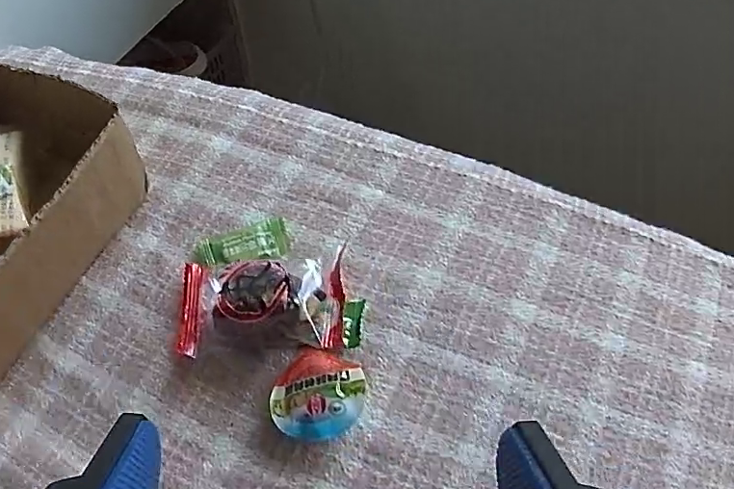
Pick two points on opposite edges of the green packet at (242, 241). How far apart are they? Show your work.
Actual size ≈ 5.1 cm
Edge pixels: (193, 248), (289, 235)
Size in the image = sqrt((289 - 193)^2 + (248 - 235)^2) = 97 px
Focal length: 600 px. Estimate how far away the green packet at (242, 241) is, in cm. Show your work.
Distance = focal length * actual size / size in the image = 600 * 5.1 / 97 = 31.5 cm
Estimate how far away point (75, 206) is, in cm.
27.0
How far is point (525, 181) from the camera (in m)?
0.321
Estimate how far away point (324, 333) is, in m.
0.247
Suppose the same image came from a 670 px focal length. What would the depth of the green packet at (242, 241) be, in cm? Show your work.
Distance = focal length * actual size / size in the image = 670 * 5.1 / 97 = 35.2 cm
